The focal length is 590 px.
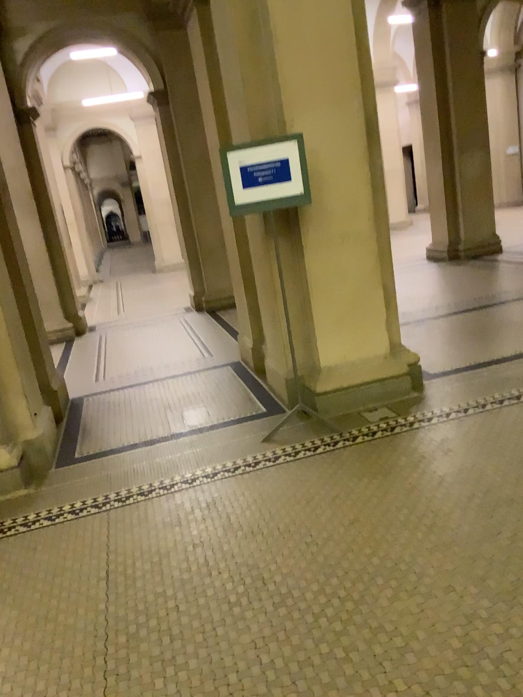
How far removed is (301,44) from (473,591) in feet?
10.3

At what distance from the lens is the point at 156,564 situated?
2.59 m

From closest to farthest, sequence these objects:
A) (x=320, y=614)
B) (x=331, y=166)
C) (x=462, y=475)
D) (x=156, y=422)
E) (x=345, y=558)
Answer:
(x=320, y=614) < (x=345, y=558) < (x=462, y=475) < (x=331, y=166) < (x=156, y=422)

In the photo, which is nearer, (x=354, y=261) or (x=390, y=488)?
(x=390, y=488)

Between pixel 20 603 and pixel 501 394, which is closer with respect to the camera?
pixel 20 603

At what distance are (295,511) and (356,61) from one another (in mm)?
2853

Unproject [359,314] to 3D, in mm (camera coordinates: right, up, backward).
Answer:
(671, 237, -4037)

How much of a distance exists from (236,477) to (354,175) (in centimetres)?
205

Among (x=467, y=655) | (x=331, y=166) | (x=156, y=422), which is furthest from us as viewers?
(x=156, y=422)

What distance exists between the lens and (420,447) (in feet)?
10.8

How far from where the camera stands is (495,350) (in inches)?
182

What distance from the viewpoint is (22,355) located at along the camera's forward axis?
3.98 metres

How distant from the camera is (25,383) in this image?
154 inches

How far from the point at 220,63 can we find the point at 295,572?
3274mm

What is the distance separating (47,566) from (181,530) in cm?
62

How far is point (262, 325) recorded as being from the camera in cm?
448

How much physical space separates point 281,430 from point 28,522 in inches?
62.4

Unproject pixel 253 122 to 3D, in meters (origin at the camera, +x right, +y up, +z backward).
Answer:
(-0.05, 1.51, -3.92)

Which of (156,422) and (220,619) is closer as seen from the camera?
(220,619)

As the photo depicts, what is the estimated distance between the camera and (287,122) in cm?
373

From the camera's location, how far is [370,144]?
388 centimetres

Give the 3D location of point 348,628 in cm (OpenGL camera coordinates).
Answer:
(30, -96, -204)

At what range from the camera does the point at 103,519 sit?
10.0 feet
